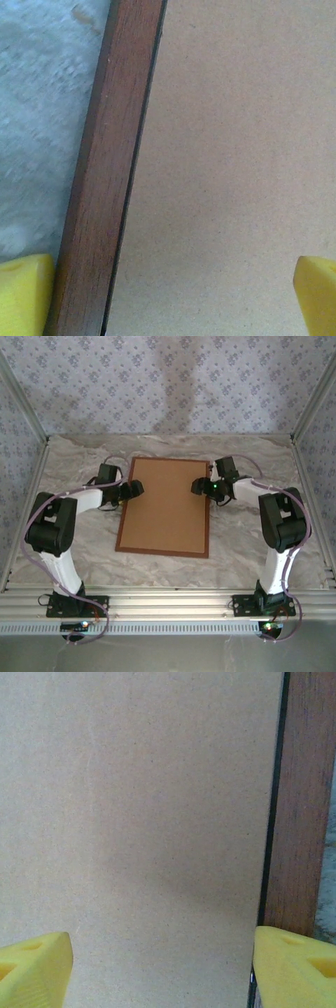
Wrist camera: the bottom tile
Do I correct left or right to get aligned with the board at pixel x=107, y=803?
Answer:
Left
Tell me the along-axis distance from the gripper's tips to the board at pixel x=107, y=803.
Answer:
2.9 inches
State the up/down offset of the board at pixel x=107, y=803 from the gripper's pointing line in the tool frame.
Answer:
Up: 1.0 inches
